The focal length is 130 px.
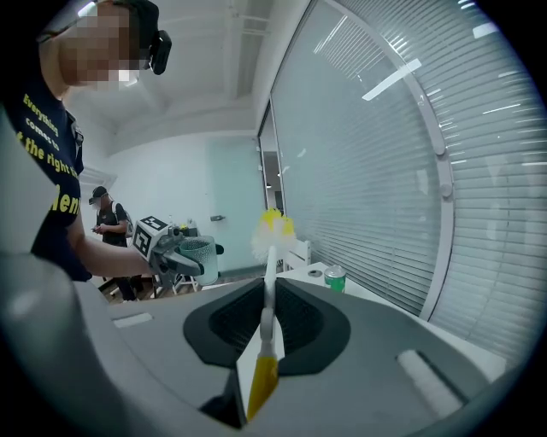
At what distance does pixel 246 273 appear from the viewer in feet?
6.906

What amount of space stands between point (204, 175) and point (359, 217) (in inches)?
83.46

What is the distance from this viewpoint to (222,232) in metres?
1.993

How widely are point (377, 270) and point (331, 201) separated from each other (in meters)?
0.376

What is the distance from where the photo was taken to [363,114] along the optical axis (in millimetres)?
338

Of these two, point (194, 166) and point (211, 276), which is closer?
point (211, 276)

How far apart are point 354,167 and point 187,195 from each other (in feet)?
7.146

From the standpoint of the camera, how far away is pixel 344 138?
0.455 metres

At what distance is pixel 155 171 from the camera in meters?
1.656

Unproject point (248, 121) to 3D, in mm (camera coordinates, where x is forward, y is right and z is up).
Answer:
(2028, -436, 1702)

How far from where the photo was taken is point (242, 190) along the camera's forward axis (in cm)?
205.0

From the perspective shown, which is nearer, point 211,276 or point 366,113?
point 211,276

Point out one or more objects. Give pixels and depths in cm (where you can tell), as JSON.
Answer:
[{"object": "cup", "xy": [197, 259], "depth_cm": 22.2}, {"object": "brush", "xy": [268, 301], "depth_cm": 9.6}, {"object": "bristles", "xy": [274, 228]}]

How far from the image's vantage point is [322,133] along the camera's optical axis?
22.71 inches

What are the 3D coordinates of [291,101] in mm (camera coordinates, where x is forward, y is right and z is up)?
(790, 144, 871)

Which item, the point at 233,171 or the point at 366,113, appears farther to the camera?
the point at 233,171

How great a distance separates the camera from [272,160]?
2478mm

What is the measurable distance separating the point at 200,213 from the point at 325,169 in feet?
6.297
